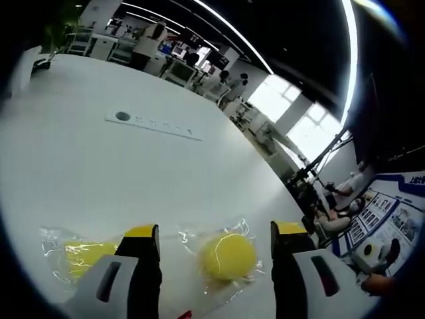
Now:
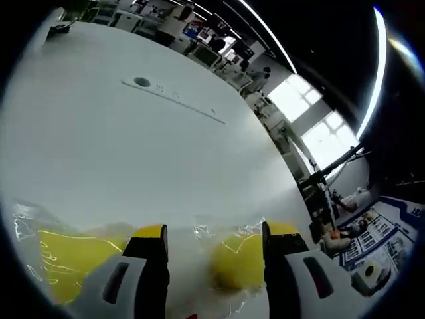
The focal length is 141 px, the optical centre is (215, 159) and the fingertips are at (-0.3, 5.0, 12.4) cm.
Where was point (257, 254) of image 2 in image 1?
[239, 249]
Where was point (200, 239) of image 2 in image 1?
[186, 243]
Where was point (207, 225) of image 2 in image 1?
[191, 231]
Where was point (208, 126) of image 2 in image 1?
[187, 147]
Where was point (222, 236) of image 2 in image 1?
[207, 238]
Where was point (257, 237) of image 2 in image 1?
[237, 236]
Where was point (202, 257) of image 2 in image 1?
[190, 258]
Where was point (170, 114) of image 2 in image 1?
[150, 143]
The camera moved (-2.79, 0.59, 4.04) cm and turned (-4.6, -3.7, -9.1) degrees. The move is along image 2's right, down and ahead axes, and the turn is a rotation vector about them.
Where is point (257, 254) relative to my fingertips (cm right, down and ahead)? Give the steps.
In image 1: (239, 249)
Lens distortion: too large to triangulate
Depth by eye ≈ 14.4 cm
Right of the camera ≈ 5.5 cm
Down from the camera ≈ 12.0 cm
From the fingertips = (right, down, depth) - fingertips = (5.5, 12.0, 14.4) - (-0.3, 5.0, 12.4) = (5.8, 7.0, 2.0) cm
Would the fingertips close on that exact spot? no
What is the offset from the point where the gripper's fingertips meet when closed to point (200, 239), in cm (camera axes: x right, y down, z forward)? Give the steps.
In image 1: (186, 243)
Lens distortion: too large to triangulate
Depth by eye ≈ 14.8 cm
Right of the camera ≈ -1.7 cm
Down from the camera ≈ 9.5 cm
From the fingertips = (right, down, depth) - fingertips = (-1.7, 9.5, 14.8) - (-0.3, 5.0, 12.4) = (-1.4, 4.5, 2.4) cm
Would the fingertips close on that exact spot? no
